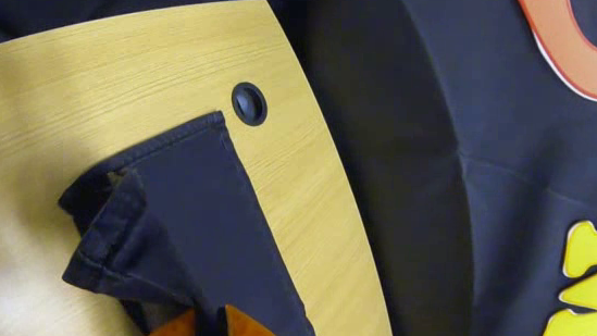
Question: Please identify which of the spot at pixel (85,35) and the spot at pixel (313,123) is nearest the camera. Answer in a sentence.
Answer: It looks like the spot at pixel (85,35) is nearer.

Question: Taking the spot at pixel (438,13) as the closer one, how much farther is the spot at pixel (360,212) (centimeters)? Tell me briefly.
Answer: 23.5 cm behind.

Question: For the spot at pixel (122,111) and the spot at pixel (473,323), whose distance to the camera is larger? Answer in a sentence.
Answer: The spot at pixel (473,323) is further.

Question: From this vantage point, how far off is the spot at pixel (34,194) (centimeters)? Tell me briefly.
Answer: Roughly 19.8 cm from the viewpoint.

Question: Say how far the spot at pixel (34,194) is from the spot at pixel (360,212). Measure in centimeters. Answer in a sentence.
Answer: I'd say 51.8 cm.

